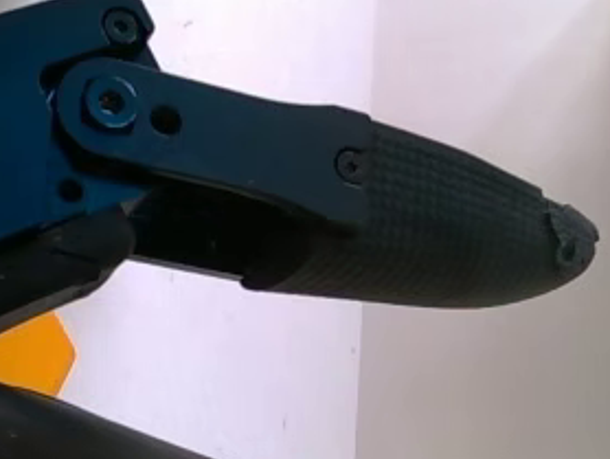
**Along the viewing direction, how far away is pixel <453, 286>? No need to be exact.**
The depth is 10 cm.

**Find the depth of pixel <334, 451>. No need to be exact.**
It's roughly 56 cm from the lens.

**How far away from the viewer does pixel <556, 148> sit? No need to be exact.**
That's 67 cm.

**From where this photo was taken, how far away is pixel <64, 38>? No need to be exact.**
Roughly 9 cm from the viewpoint.

